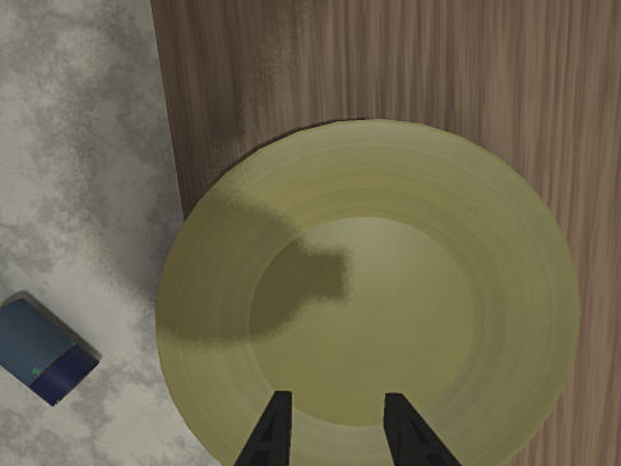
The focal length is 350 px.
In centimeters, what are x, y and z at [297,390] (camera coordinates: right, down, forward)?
(-0.9, 10.5, 22.5)

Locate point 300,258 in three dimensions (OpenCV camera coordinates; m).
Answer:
(-0.007, 0.017, 0.211)

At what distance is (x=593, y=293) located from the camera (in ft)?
0.716

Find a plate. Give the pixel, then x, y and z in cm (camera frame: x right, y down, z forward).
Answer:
(369, 305), at (3.6, 4.7, 21.6)

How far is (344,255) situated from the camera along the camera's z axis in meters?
0.211

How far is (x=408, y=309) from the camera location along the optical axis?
8.50 inches

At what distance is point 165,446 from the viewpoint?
237 mm

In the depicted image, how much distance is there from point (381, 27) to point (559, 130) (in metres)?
0.117

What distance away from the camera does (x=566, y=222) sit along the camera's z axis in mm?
211

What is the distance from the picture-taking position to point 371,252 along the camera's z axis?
8.28 inches

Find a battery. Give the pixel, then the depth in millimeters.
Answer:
(33,350), 194 millimeters

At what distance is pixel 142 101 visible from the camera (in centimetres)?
20.1

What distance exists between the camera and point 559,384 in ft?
0.674

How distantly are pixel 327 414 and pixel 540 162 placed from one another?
0.672 feet

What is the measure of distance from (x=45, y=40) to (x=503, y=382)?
0.336 m
